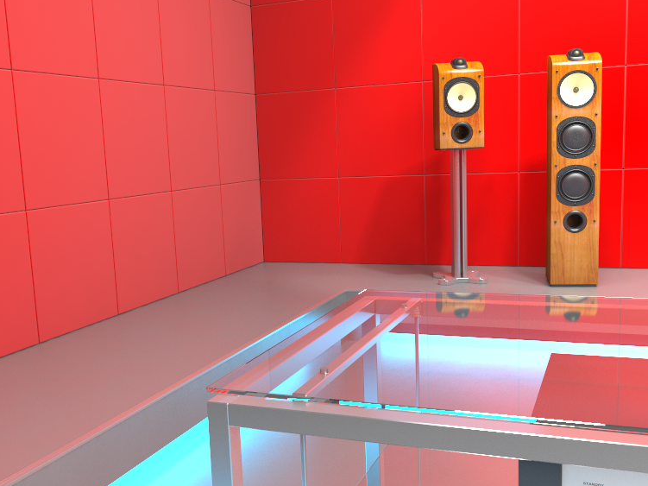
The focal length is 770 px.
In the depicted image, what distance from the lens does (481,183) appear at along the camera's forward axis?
415 centimetres

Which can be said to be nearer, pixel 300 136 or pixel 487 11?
pixel 487 11

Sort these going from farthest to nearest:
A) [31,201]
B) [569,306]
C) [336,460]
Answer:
[31,201] → [336,460] → [569,306]

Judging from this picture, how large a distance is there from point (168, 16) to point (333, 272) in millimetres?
1560

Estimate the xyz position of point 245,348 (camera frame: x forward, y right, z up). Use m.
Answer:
(2.65, -0.27, -0.37)

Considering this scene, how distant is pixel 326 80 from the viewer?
14.4ft

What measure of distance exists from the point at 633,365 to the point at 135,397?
63.5 inches

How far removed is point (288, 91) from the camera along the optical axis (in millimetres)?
4470

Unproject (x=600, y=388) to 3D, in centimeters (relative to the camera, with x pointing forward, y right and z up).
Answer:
(75, 27, -14)

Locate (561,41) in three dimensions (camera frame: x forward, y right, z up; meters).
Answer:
(3.92, 1.18, 1.01)

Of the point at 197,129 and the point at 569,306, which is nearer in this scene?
the point at 569,306

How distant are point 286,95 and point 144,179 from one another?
1301 mm

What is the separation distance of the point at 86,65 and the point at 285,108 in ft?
5.20

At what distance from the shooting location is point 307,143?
4466mm

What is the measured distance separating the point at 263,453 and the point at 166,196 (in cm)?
166

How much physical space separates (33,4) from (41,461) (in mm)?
1802

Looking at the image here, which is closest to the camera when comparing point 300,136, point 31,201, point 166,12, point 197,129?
point 31,201

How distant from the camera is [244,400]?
0.79 meters

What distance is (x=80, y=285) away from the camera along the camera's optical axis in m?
3.04

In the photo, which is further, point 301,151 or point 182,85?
point 301,151

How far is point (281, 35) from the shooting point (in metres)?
4.44

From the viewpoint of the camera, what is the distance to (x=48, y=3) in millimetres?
2870

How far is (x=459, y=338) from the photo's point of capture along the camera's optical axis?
0.95 m
